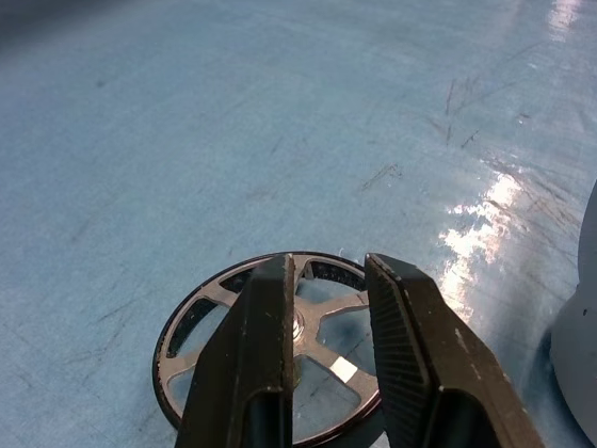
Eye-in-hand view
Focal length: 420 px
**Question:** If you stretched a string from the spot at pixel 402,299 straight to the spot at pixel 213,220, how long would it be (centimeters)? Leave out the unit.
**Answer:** 14.5

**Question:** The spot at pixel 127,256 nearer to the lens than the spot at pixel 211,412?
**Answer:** no

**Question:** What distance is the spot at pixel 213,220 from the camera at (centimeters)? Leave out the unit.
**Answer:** 20.9

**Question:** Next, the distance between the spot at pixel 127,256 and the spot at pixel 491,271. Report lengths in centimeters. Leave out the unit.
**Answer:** 16.6

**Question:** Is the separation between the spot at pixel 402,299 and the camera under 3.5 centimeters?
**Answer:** no

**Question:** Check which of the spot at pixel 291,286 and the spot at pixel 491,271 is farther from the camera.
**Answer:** spot at pixel 491,271

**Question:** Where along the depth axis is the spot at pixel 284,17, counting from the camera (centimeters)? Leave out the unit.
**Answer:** 36.1

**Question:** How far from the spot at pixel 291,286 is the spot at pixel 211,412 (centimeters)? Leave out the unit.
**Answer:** 3.0

